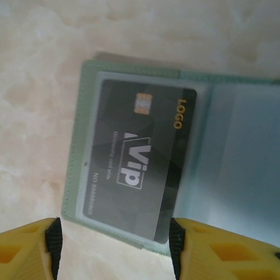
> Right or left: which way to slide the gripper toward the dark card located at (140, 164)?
right
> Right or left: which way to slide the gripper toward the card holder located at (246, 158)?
right
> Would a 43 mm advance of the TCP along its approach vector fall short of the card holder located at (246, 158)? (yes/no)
no
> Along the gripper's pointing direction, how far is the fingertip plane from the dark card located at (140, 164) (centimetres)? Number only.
4.1
